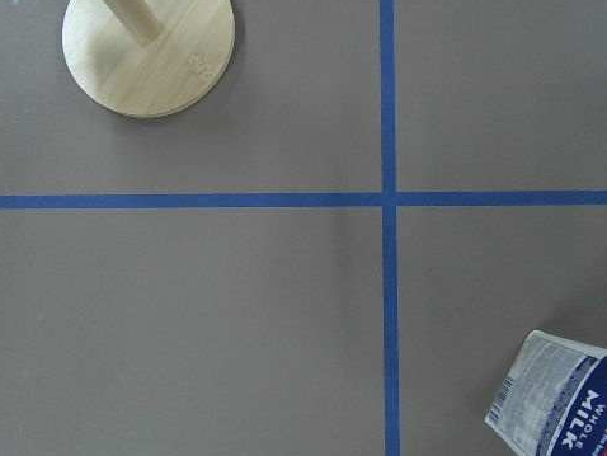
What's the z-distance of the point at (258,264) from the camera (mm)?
about 415mm
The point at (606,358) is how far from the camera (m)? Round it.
about 0.30m
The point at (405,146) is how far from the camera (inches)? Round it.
about 16in
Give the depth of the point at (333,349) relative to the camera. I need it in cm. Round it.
about 41cm
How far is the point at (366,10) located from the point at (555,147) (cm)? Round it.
about 16cm
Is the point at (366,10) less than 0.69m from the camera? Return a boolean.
true
